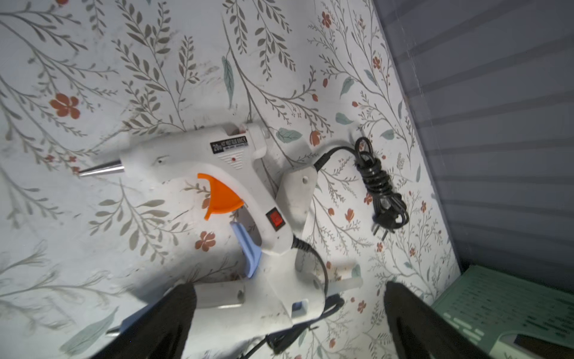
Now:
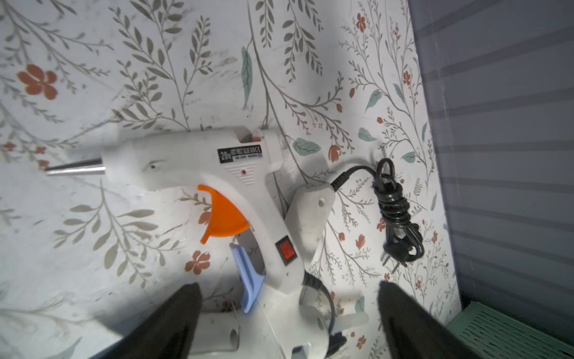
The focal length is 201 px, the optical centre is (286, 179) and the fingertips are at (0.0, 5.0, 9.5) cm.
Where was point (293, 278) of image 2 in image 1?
[283, 240]
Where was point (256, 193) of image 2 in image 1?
[245, 175]
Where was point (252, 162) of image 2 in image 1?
[240, 150]
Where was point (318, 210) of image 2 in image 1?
[303, 187]
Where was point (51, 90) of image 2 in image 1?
[75, 111]
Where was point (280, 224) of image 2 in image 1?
[269, 199]
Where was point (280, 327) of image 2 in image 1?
[280, 287]
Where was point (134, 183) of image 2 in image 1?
[146, 177]
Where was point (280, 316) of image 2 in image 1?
[279, 278]
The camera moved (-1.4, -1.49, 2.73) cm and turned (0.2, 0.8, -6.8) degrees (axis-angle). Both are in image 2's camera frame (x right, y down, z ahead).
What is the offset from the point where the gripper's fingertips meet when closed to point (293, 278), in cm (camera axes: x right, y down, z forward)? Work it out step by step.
Match in image 1: (283, 240)
Lens distortion: small
With the camera's turn undone = (283, 240) rotated by (-0.2, -0.8, 6.8) degrees = (273, 240)
Shift in y = 240 - 278 = -38 px
Pixels from centre = 240 - 179 = 61 px
Depth = (focal length * move down - pixels from centre * move ahead) / shift = (201 * (-1.49) - 61 * 2.73) / (-38) = (-299.49 - 166.53) / (-38) = -466.02 / (-38) = 12.3 cm
Right of the camera ≈ 0.4 cm
Down from the camera ≈ 5.7 cm
Offset = (right, down, depth) - fingertips = (0.4, 5.7, 12.3) - (0.0, 5.0, 9.5) = (0.4, 0.7, 2.8) cm
Is that point where the fingertips would close? no
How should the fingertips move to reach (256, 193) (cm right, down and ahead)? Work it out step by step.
Match in image 1: (245, 175)
Lens distortion: small
With the camera's turn undone = (245, 175) rotated by (-0.2, -0.8, 6.8) degrees = (243, 171)
Shift in y = 171 - 193 = -22 px
Pixels from centre = 171 - 179 = -8 px
Depth = (focal length * move down - pixels from centre * move ahead) / shift = (201 * (-1.49) - (-8) * 2.73) / (-22) = (-299.49 - (-21.84)) / (-22) = -277.65 / (-22) = 12.6 cm
Right of the camera = (x - centre x) * depth / focal length = (256 - 286) * 12.6 / 201 = -1.9 cm
Down from the camera = (y - centre y) * depth / focal length = (193 - 179) * 12.6 / 201 = 0.9 cm
Offset = (right, down, depth) - fingertips = (-1.9, 0.9, 12.6) - (0.0, 5.0, 9.5) = (-1.9, -4.1, 3.1) cm
Is that point where the fingertips would close? no
